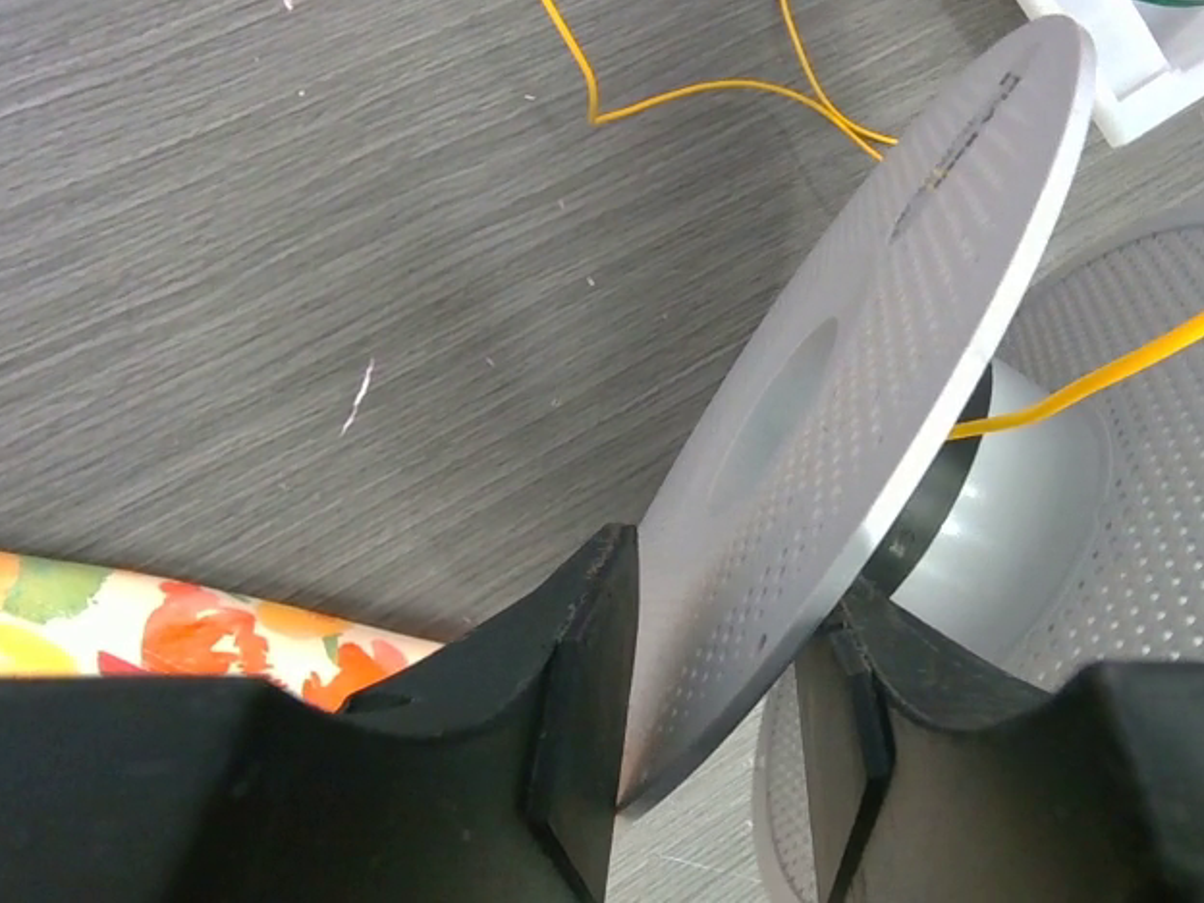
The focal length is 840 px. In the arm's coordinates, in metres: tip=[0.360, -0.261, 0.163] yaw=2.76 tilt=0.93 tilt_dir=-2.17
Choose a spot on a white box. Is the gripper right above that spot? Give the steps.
White box: at (1162, 64)
Where the gripper would land: (711, 544)
Offset right in the image ≈ 0.190 m
Offset up in the image ≈ 0.156 m
Image right, in the arm's axes = (cos(yaw), sin(yaw)) = (cos(2.76), sin(2.76)) = (-0.928, 0.372)
Image up, in the arm's axes = (-sin(yaw), cos(yaw)) = (-0.372, -0.928)
Move = offset right * image right + offset up * image up = 0.190 * (-0.928, 0.372) + 0.156 * (-0.372, -0.928) = (-0.234, -0.074) m
Target = tip + move = (0.360, -0.261) + (-0.234, -0.074) = (0.126, -0.335) m
Distance to move = sqrt((-0.234)^2 + (-0.074)^2) = 0.245 m
Lined up (within 0.02 m)? 0.245 >= 0.02, so no
